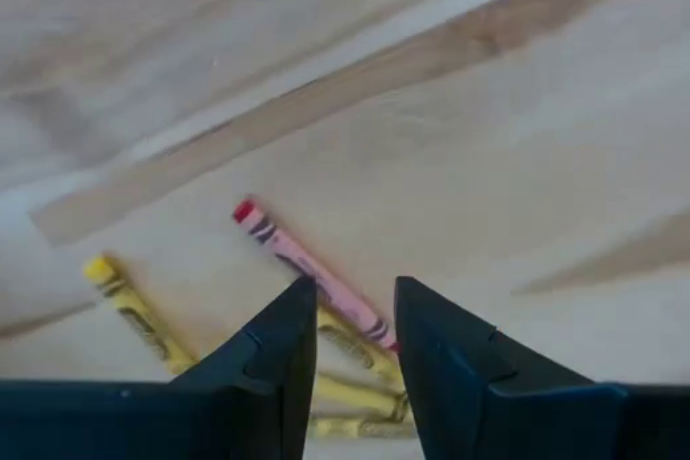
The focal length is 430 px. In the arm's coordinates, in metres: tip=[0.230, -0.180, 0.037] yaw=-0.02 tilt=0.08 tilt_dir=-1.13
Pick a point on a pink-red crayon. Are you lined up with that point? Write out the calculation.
Pink-red crayon: pixel (304, 267)
Where the gripper would land: (344, 219)
Offset right in the picture ≈ -0.015 m
Offset up in the picture ≈ -0.020 m
Picture right, in the arm's axes = (cos(yaw), sin(yaw)) = (cos(-0.02), sin(-0.02)) = (1.000, -0.020)
Picture up, in the arm's axes = (-sin(yaw), cos(yaw)) = (0.020, 1.000)
Move = offset right × picture right + offset up × picture up = -0.015 × (1.000, -0.020) + (-0.020) × (0.020, 1.000) = (-0.015, -0.020) m
Goal = tip + move = (0.230, -0.180) + (-0.015, -0.020) = (0.215, -0.200) m
Distance to move = √((-0.015)² + (-0.020)²) = 0.025 m
Lined up (within 0.02 m)? 0.025 ≥ 0.02, so no
